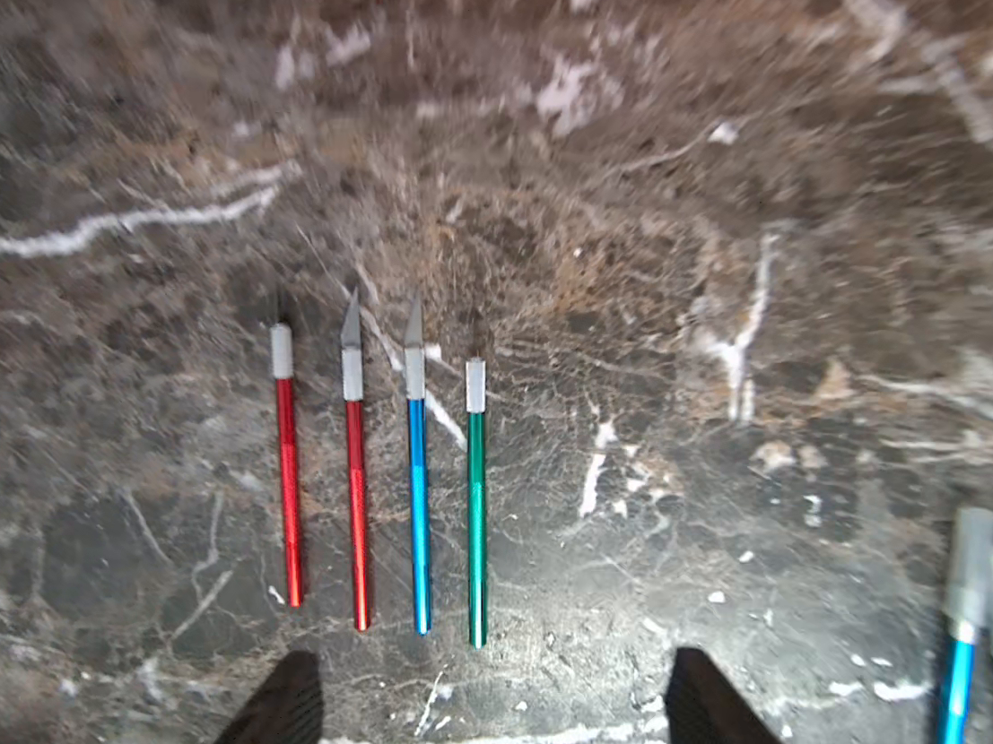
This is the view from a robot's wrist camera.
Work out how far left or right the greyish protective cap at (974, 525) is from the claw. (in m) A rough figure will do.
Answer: Right 0.18 m
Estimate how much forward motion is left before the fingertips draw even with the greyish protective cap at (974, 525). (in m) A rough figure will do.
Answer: 0.11 m
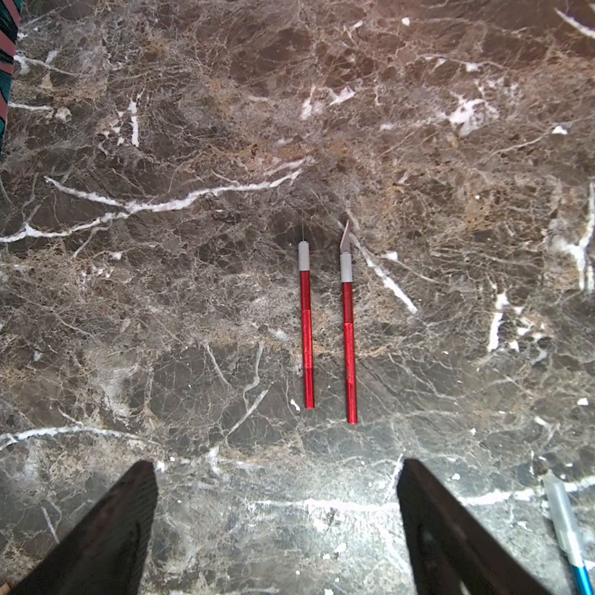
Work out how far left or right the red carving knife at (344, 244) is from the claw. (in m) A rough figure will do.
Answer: Right 0.05 m
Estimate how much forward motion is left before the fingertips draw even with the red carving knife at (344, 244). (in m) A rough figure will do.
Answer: 0.17 m
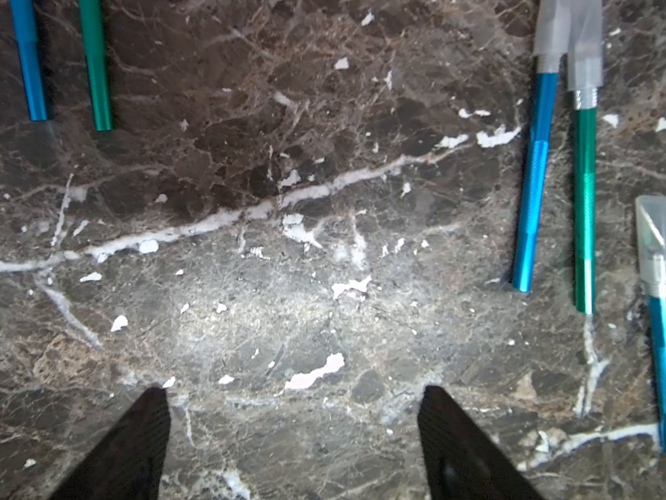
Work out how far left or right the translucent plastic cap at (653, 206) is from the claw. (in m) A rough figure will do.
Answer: Right 0.17 m
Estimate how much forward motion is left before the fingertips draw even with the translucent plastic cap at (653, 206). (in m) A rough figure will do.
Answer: 0.09 m
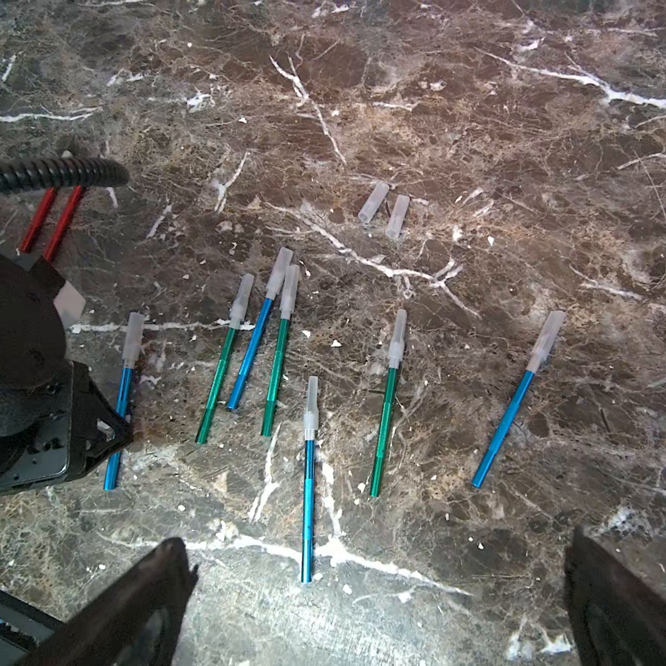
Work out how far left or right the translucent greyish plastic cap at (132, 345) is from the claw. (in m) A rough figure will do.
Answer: Left 0.22 m
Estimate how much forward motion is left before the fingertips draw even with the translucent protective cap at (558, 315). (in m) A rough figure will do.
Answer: 0.22 m
